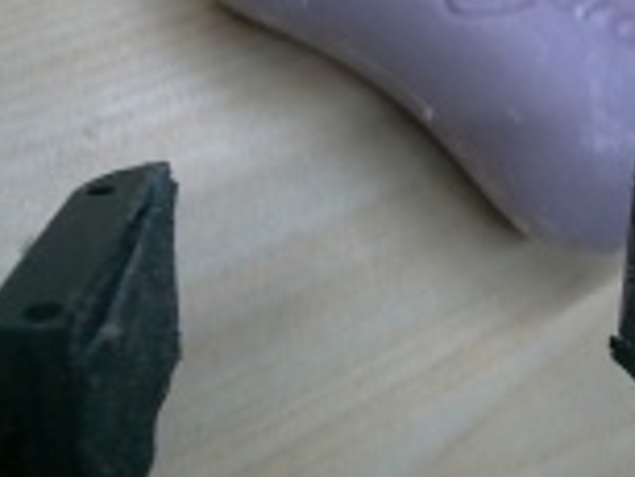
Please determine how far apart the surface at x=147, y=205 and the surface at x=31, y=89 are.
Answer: 6.0 cm
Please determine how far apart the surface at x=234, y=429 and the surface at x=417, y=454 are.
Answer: 2.9 cm
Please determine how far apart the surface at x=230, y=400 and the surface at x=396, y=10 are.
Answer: 6.3 cm
